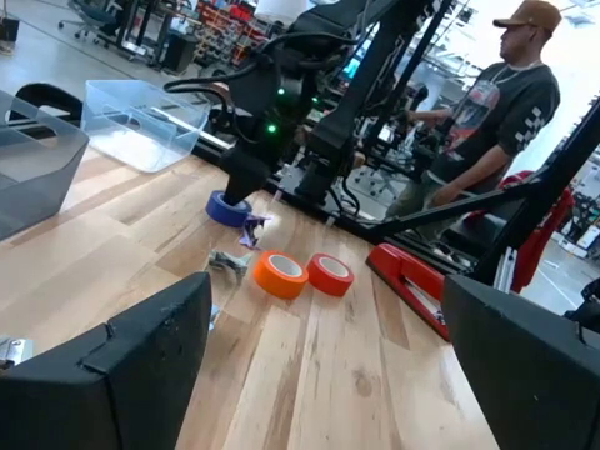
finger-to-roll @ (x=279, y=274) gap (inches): 14
